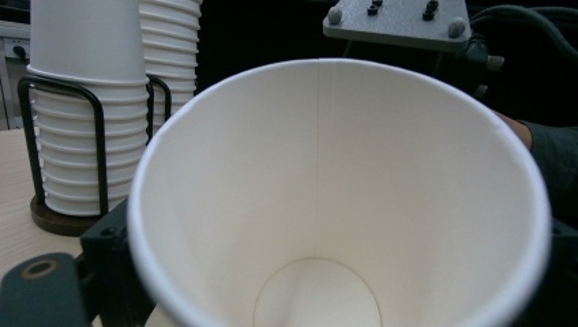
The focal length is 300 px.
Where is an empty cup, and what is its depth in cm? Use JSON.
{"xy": [341, 205], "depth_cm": 14.6}
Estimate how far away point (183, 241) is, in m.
0.08
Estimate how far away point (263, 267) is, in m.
0.15
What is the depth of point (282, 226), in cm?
14.9
